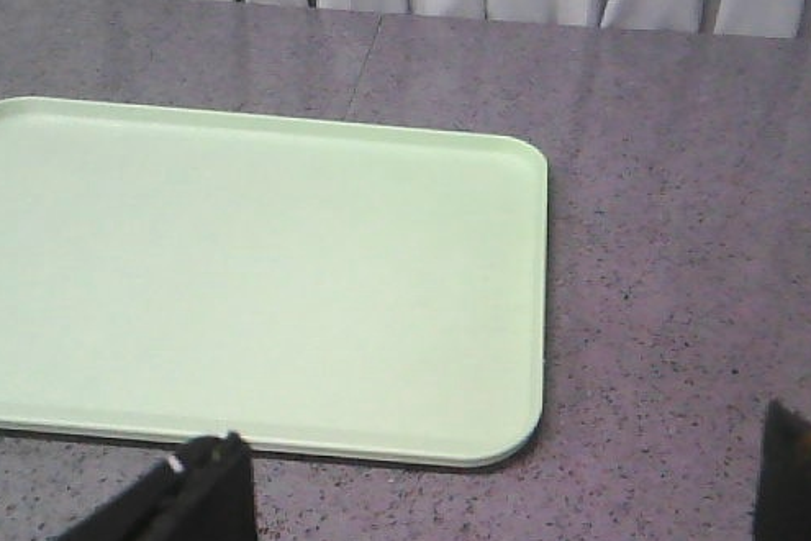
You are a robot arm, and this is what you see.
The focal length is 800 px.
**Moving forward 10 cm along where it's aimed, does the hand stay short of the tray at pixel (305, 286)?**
yes

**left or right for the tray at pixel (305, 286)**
Left!

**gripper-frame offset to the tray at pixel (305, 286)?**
Left by 10.0 cm / down by 8.9 cm / forward by 29.8 cm

